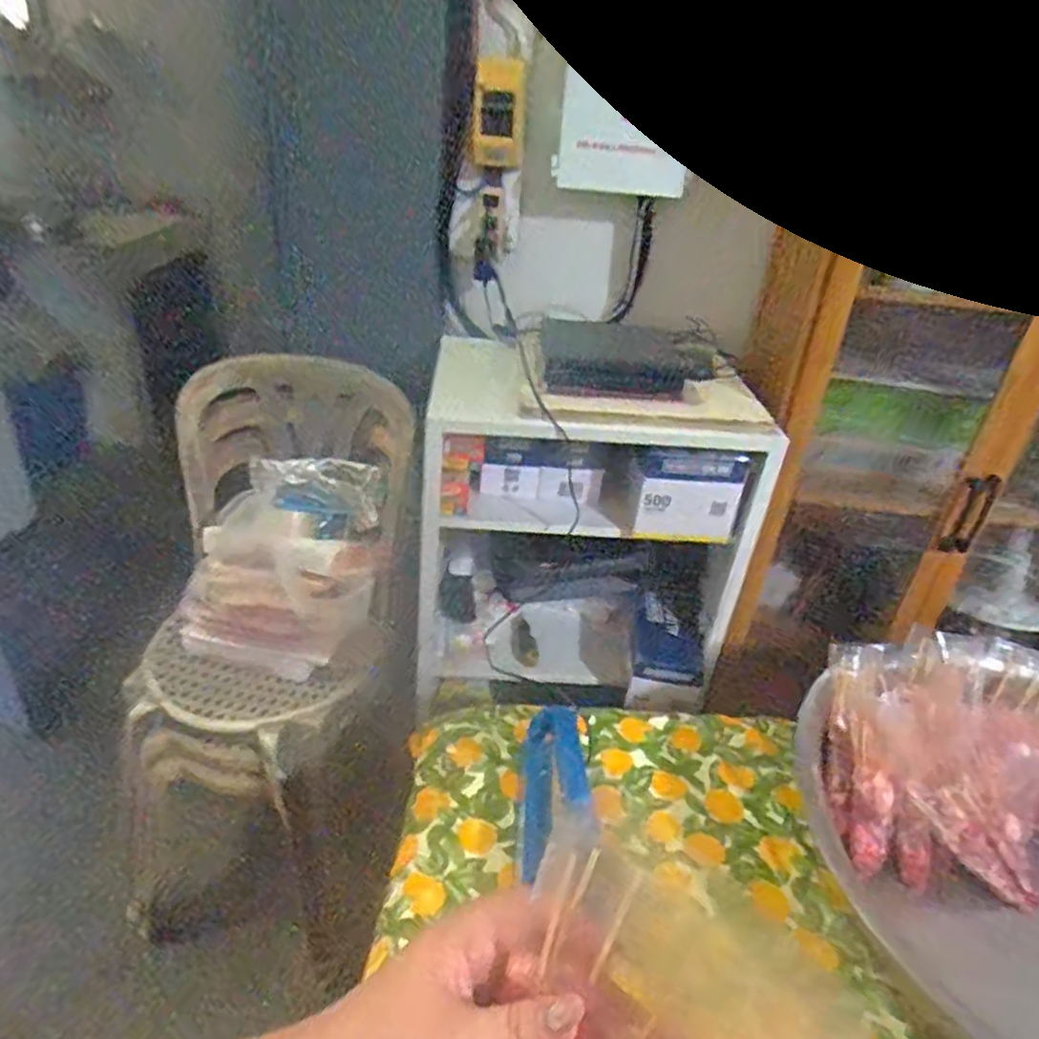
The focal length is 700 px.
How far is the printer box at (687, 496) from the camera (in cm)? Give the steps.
Edge pixels: (623, 496), (743, 496)
True size ~ 17.8 cm
Apparent size = 743 - 623 = 120 px
Distance = focal length * true size / apparent size = 700 * 17.8 / 120 = 103.8 cm
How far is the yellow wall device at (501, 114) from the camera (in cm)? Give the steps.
Edge pixels: (503, 57), (493, 170)
True size ~ 17.3 cm
Apparent size = sqrt((503 - 493)**2 + (170 - 57)**2) = 113 px
Distance = focal length * true size / apparent size = 700 * 17.3 / 113 = 107.2 cm
